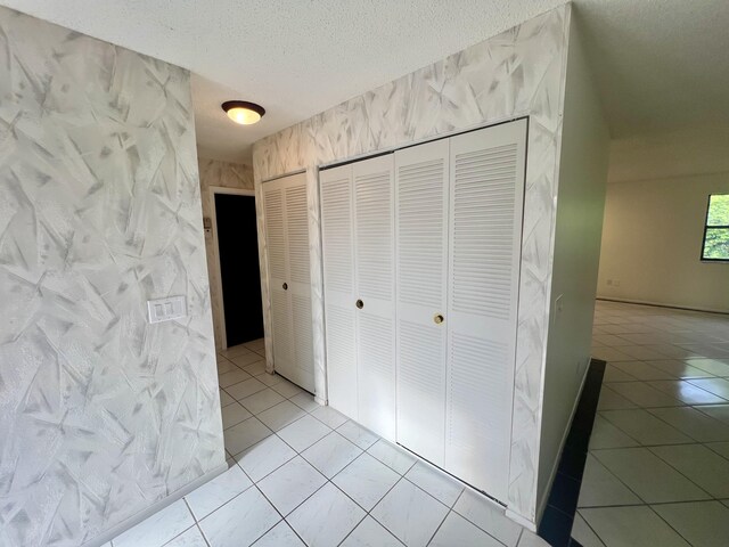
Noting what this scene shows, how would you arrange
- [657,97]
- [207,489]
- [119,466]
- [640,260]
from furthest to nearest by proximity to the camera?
[640,260], [657,97], [207,489], [119,466]

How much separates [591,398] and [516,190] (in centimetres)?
240

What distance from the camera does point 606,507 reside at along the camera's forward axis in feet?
5.00

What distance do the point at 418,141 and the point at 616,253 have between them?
665 cm

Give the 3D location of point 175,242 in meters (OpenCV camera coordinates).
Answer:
(-1.05, -0.17, 1.54)

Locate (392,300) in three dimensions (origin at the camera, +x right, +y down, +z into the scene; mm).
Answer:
(189, 182, 1867)

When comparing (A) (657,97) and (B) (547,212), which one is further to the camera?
(A) (657,97)

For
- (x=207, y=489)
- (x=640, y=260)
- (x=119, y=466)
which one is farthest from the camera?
(x=640, y=260)

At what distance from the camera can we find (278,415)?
2.37m

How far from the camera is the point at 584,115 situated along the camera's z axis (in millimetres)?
1547

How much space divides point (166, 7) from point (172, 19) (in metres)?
0.07

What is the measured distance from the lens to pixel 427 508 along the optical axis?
1.55 m

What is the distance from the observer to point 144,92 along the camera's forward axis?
4.63 ft

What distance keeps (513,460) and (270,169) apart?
285 cm

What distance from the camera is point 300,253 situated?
249 cm

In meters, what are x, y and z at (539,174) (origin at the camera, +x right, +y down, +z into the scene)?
(0.78, -0.44, 1.24)

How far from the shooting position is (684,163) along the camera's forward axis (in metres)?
4.12

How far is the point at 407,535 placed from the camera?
1.41 metres

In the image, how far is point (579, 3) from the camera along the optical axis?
113 cm

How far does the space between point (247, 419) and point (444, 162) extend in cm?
246

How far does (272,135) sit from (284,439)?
8.51 feet

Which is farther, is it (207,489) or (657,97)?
(657,97)

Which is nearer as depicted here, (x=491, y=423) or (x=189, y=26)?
(x=189, y=26)
